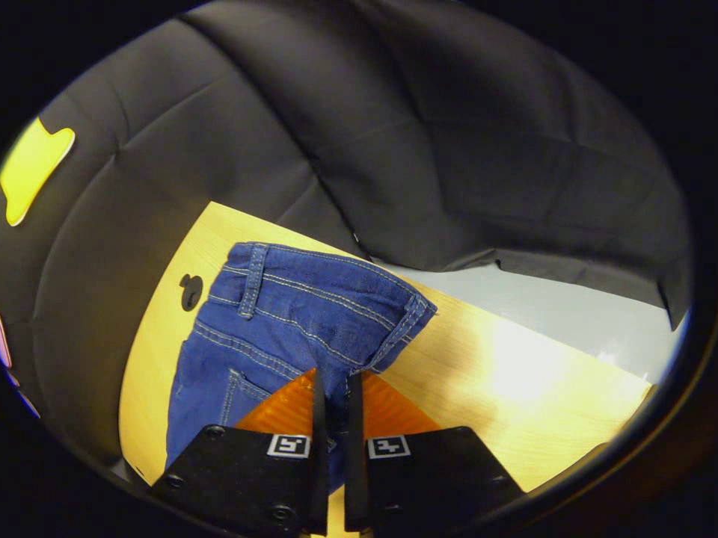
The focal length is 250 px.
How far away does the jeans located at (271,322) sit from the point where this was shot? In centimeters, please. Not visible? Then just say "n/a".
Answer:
approx. 16 cm
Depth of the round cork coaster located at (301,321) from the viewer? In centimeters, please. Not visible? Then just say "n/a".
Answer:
n/a
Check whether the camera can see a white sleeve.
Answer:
no
